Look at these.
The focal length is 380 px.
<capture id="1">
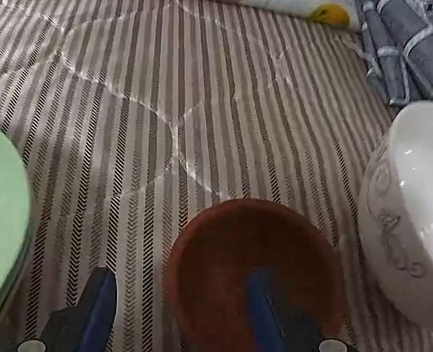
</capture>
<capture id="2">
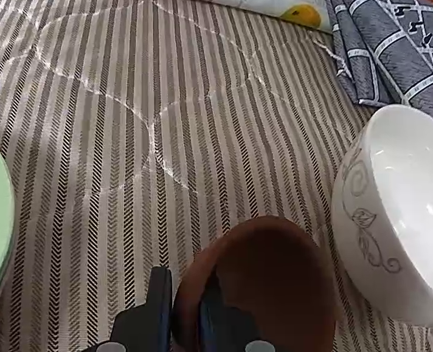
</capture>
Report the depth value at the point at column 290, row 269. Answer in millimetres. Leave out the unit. 133
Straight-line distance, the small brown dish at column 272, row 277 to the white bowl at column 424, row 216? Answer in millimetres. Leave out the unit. 134
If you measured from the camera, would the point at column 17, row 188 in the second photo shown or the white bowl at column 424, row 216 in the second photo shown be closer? point at column 17, row 188 in the second photo shown
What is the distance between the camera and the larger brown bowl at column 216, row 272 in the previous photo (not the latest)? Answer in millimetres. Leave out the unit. 143
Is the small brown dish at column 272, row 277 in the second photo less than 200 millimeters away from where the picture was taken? yes
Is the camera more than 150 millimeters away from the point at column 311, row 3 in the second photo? yes
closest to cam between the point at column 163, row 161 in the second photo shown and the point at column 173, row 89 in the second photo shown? point at column 163, row 161 in the second photo shown
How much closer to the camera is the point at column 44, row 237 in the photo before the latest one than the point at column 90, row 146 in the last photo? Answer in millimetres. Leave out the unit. 29
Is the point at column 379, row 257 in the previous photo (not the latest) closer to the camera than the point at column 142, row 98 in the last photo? yes
